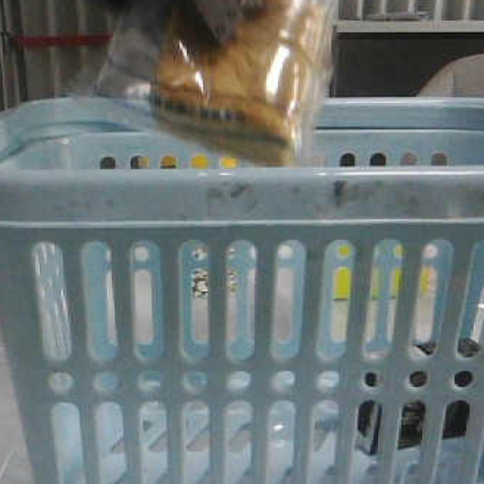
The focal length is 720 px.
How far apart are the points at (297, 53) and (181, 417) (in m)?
0.179
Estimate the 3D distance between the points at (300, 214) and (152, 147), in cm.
22.8
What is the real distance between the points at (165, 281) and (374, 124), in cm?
23.5
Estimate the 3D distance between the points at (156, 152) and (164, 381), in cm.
20.2
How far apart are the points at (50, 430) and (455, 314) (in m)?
0.181
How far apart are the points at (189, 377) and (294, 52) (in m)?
0.163
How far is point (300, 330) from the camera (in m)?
0.298
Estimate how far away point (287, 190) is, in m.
0.253
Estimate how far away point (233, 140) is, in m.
0.458
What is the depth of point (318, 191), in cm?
25.3
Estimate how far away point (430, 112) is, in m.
0.457
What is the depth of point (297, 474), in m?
0.332
